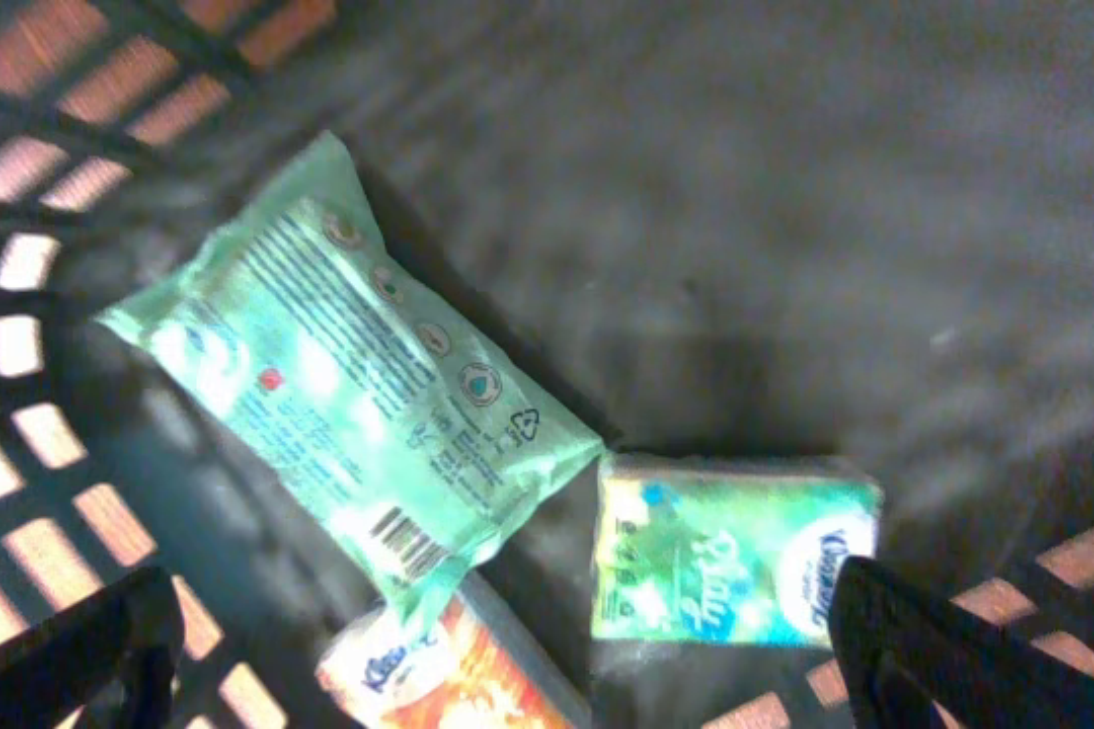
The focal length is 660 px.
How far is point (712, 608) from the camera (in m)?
0.19
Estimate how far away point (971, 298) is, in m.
0.20
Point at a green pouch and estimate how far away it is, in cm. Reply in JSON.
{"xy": [416, 442], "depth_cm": 18.6}
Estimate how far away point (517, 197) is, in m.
0.20
